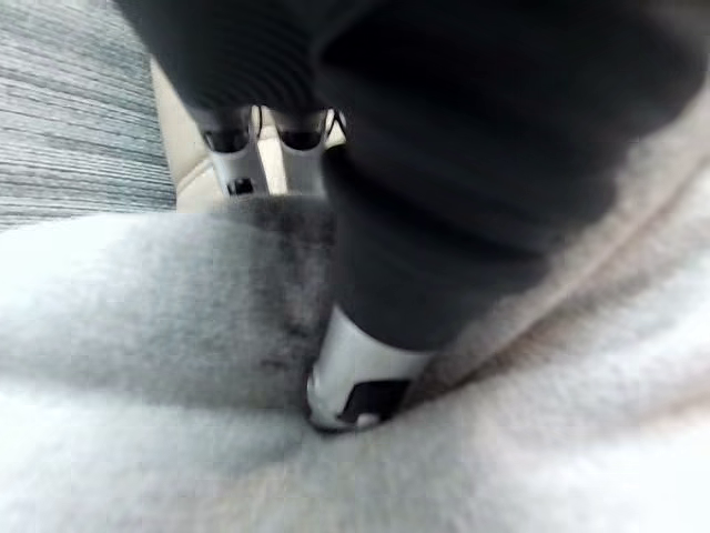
- estimated depth of point <681, 301>: 3.1in
- depth reading for point <252, 483>: 3.3in
- point <252, 483> ↔ point <688, 132> distance: 5.5in
- camera depth of point <688, 132>: 3.2in
- point <463, 443> / point <7, 413> distance: 4.4in
- real distance point <477, 287> to point <681, 301>: 2.3in
- depth at point <294, 203>: 4.1in
